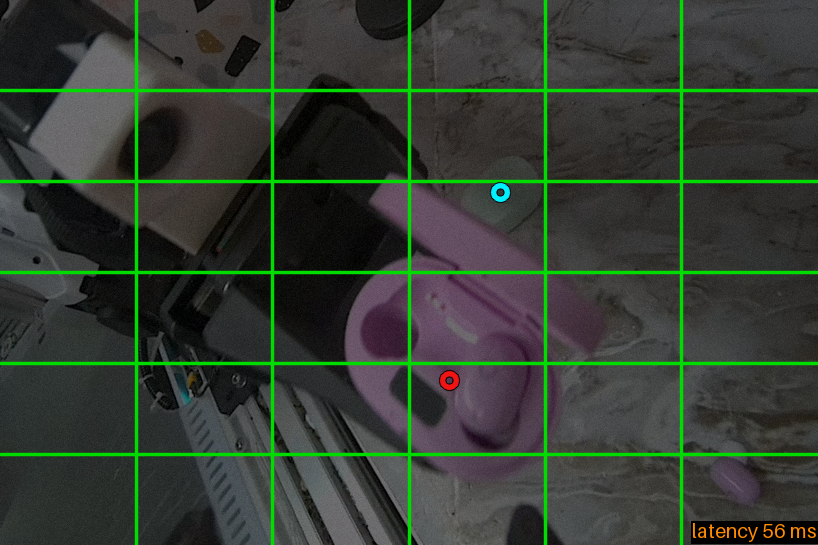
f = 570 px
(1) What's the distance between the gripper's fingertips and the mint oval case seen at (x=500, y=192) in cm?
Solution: 33.9
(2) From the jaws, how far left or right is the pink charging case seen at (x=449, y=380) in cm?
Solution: right: 2.3
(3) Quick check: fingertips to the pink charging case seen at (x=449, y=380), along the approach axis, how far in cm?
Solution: 4.5
